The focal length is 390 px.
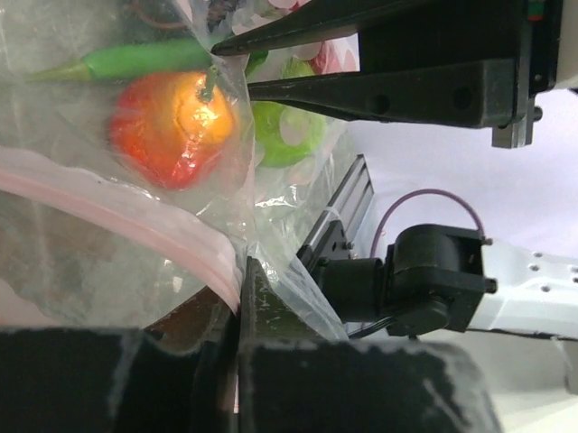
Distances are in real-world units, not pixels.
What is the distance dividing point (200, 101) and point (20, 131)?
3.09 inches

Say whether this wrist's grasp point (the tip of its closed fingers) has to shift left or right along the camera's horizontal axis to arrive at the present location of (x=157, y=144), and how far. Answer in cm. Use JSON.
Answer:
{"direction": "left", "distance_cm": 4.4}

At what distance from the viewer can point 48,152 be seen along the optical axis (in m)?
0.169

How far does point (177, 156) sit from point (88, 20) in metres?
0.093

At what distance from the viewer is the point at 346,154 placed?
22.26 inches

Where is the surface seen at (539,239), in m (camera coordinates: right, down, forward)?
(0.372, 0.035, 0.605)

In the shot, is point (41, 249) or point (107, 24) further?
point (107, 24)

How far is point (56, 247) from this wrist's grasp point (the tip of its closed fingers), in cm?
9.0

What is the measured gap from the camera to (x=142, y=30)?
19.6 cm

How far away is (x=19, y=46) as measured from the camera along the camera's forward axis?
16.3 centimetres

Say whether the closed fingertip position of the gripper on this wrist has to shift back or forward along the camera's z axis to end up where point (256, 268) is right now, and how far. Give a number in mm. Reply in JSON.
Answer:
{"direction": "back", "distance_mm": 23}

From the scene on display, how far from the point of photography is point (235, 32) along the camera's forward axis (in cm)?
18.9

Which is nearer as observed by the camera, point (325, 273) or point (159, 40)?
point (159, 40)

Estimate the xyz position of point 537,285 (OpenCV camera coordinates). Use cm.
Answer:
(18.9, 5.3, 30.9)

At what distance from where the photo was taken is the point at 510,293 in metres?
0.305

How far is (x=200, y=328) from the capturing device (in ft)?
0.257

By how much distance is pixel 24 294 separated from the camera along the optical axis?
0.500 feet

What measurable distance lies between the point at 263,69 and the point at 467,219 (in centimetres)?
51.9

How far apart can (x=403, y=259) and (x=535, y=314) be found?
0.103 metres

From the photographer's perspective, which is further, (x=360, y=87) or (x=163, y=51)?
(x=163, y=51)

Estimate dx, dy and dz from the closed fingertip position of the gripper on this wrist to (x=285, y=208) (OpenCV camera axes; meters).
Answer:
(0.014, -0.026, 0.226)

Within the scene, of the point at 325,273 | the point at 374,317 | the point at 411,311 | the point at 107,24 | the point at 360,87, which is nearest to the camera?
the point at 360,87

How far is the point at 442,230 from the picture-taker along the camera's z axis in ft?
1.140

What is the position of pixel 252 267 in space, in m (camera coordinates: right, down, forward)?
(-0.012, 0.017, 0.126)

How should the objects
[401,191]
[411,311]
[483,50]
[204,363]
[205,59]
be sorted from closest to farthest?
1. [204,363]
2. [483,50]
3. [205,59]
4. [411,311]
5. [401,191]

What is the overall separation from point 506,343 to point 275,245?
2.603ft

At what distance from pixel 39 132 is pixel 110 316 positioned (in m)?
0.093
